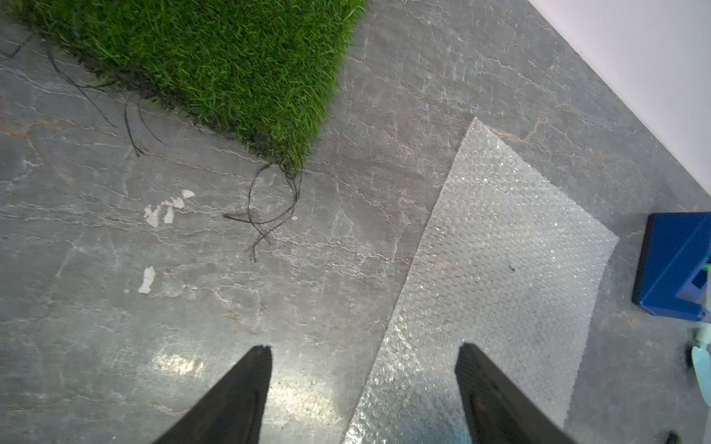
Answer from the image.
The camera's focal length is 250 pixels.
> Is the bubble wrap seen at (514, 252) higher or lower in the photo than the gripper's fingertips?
The bubble wrap seen at (514, 252) is higher in the photo.
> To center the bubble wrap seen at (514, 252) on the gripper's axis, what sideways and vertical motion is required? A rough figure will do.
To center the bubble wrap seen at (514, 252) on the tool axis, the gripper moves 20 centimetres to the right and 9 centimetres down.
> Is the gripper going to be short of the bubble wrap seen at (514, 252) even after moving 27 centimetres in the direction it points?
no
